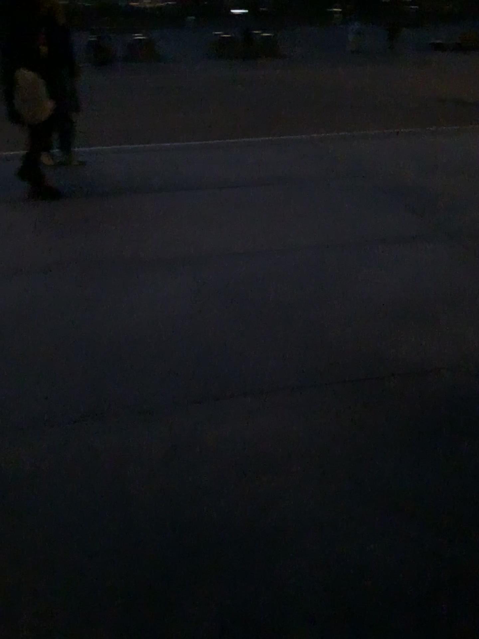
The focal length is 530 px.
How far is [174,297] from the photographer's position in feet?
9.45

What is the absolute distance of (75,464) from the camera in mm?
1835

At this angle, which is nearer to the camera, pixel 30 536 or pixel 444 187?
pixel 30 536

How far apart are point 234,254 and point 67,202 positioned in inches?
69.2

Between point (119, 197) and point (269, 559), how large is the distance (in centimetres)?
348

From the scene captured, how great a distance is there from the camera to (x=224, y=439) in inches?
76.4

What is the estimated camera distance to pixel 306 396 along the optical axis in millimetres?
2150

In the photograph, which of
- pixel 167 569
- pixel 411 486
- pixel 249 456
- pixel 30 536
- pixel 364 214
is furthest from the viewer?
pixel 364 214

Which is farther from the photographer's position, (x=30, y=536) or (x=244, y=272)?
(x=244, y=272)

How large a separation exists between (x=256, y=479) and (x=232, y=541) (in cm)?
25

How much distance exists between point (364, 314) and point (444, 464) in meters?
1.03

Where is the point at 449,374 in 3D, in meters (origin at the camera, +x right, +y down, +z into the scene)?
(0.90, 0.26, 2.26)

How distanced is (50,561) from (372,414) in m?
1.23

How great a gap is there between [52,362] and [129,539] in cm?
104

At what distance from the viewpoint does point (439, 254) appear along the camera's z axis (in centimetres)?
334

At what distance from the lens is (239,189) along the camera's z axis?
4.52 metres

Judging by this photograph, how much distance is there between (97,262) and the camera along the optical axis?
10.8ft

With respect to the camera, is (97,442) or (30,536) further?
(97,442)

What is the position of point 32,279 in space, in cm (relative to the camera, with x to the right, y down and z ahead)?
(-120, -19, 309)

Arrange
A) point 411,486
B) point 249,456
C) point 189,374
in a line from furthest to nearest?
point 189,374
point 249,456
point 411,486

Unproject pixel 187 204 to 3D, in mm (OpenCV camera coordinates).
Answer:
(-406, -853, 4199)

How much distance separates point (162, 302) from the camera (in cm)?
283

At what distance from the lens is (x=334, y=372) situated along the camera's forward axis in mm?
2291
